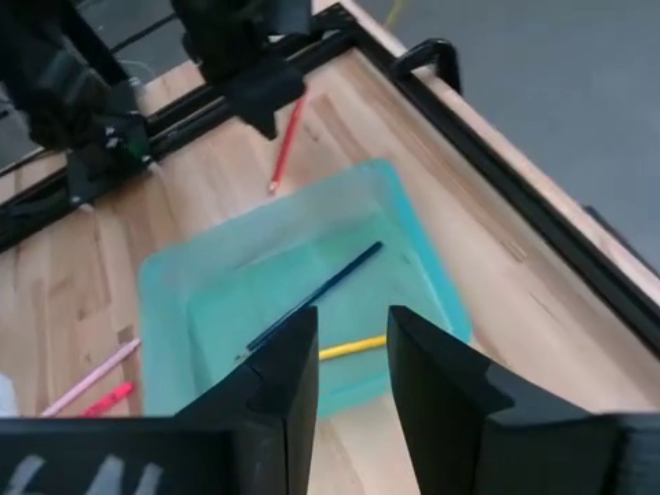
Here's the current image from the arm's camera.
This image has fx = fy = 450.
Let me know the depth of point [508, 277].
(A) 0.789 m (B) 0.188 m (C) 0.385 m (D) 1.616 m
C
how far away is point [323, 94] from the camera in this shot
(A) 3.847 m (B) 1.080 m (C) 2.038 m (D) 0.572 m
D
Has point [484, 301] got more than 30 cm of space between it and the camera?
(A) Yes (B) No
A
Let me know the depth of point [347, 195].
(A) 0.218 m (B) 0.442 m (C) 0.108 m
B
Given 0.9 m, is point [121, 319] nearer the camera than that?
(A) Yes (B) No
A
